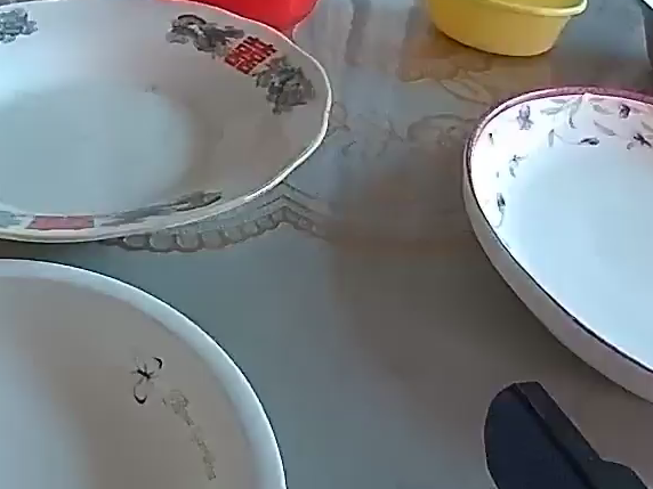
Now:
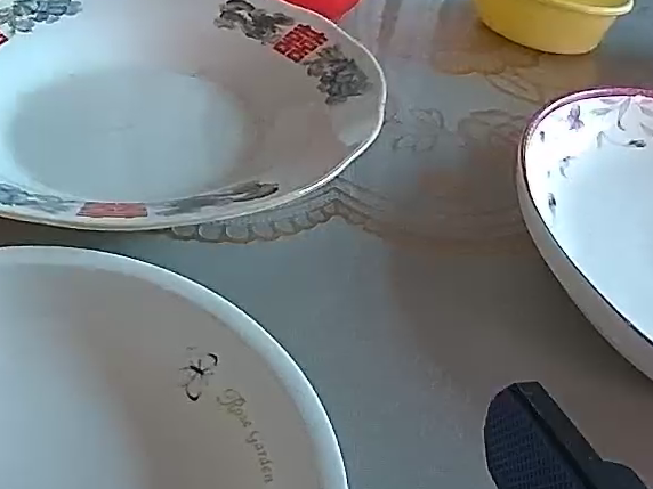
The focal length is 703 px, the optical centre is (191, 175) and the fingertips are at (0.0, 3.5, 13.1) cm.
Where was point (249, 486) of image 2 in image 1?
[193, 484]
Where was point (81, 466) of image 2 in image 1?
[35, 469]
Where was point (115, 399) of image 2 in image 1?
[67, 404]
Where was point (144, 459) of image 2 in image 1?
[94, 461]
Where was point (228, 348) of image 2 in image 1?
[173, 352]
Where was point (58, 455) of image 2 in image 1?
[13, 458]
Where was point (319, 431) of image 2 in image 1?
[256, 430]
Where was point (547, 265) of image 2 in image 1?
[491, 263]
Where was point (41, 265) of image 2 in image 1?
out of view
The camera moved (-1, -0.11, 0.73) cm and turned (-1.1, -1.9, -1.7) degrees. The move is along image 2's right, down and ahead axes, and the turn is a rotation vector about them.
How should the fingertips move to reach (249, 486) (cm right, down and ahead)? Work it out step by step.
Same point in image 1: (193, 484)
Lens distortion: too large to triangulate
Depth by eye: about 15.1 cm
Right of the camera: about 1.3 cm
Down from the camera: about 7.2 cm
Offset = (right, down, depth) - fingertips = (1.3, 7.2, 15.1) - (0.0, 3.5, 13.1) = (1.3, 3.7, 2.0) cm
Between the fingers? no
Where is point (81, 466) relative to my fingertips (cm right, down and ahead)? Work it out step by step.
Same point in image 1: (35, 469)
Lens distortion: too large to triangulate
Depth by eye: about 16.1 cm
Right of the camera: about -2.7 cm
Down from the camera: about 7.2 cm
Offset = (right, down, depth) - fingertips = (-2.7, 7.2, 16.1) - (0.0, 3.5, 13.1) = (-2.7, 3.7, 3.0) cm
Between the fingers? no
